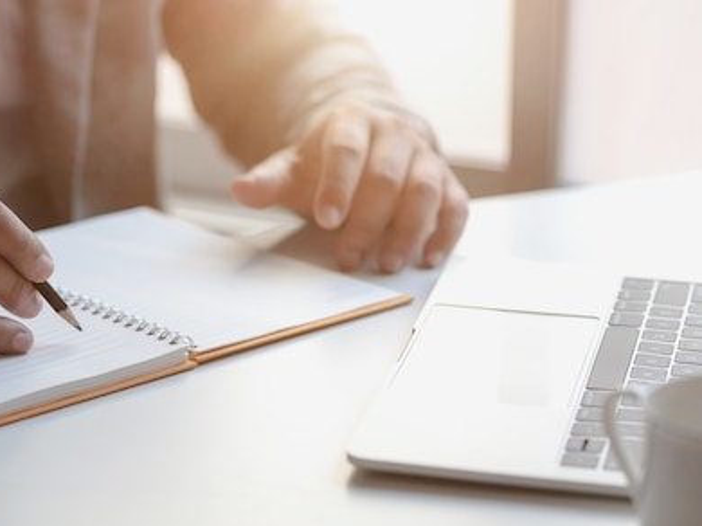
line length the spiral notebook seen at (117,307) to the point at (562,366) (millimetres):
190
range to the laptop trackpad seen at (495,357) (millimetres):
917
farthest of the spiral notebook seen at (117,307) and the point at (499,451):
spiral notebook seen at (117,307)
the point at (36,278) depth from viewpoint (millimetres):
929
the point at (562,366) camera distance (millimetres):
903
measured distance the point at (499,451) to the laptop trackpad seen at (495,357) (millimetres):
92
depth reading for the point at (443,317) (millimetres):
968
